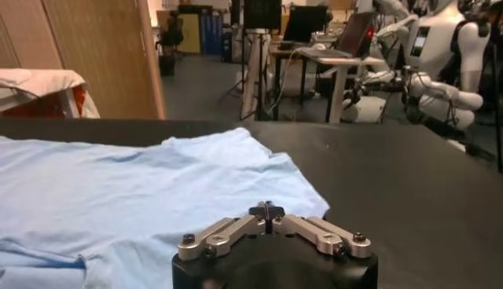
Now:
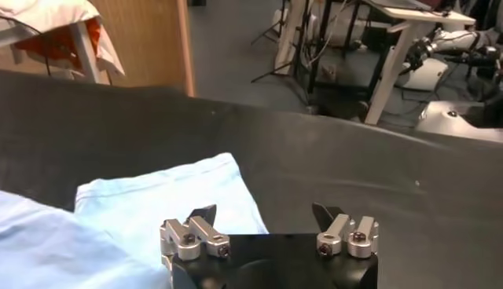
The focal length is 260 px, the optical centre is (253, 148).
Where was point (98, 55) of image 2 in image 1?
[82, 115]
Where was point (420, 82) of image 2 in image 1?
[367, 116]
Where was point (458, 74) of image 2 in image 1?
[397, 107]
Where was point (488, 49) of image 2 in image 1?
[396, 79]
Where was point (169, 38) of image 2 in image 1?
[143, 100]
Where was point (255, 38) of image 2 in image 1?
[221, 96]
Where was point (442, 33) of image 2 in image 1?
[369, 74]
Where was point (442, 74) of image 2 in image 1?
[383, 109]
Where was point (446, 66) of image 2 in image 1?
[384, 101]
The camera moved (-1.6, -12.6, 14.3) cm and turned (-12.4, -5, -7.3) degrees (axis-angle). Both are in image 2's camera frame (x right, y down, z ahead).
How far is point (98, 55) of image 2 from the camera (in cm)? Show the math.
Same point in image 1: (82, 115)
Lens distortion: small
Without the rotation = (82, 115) rotated by (12.4, 5, 7.3) degrees = (113, 38)
Parallax in y = 38 - 55 = -17 px
Pixels from centre = 38 - 148 = -110 px
Depth = (focal length · move down - pixels from centre · move ahead) / parallax = (260 · (-12.6) - (-110) · 14.3) / (-17) = (-3276 - (-1573)) / (-17) = -1703 / (-17) = 100.2 cm
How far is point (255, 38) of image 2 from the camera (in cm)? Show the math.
Same point in image 1: (221, 96)
Lens distortion: small
Without the rotation = (221, 96) rotated by (12.4, 5, 7.3) degrees = (253, 32)
Parallax in y = 32 - 38 = -6 px, too small to triangulate
Depth ≈ 318.9 cm
